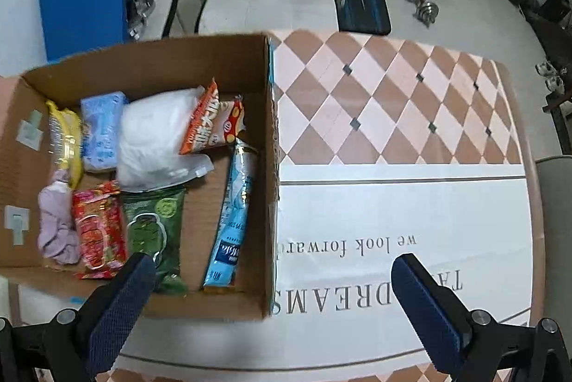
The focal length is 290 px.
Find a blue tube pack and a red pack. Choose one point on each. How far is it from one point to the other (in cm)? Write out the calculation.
Blue tube pack: at (235, 216), depth ≈ 27.7 cm
Red pack: at (98, 230), depth ≈ 26.2 cm
Difference in the image plane ≈ 15.2 cm
Depth difference = 27.7 - 26.2 = 1.5 cm
Distance = √(difference in the image plane² + depth difference²) = √(15.2² + 1.5²) = 15.3 cm
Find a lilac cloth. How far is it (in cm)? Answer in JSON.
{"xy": [58, 224], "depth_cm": 25.5}
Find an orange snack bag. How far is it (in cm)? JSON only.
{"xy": [207, 125], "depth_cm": 25.9}
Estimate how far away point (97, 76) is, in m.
0.29
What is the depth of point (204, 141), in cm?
26.4
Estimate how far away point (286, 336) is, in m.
0.28
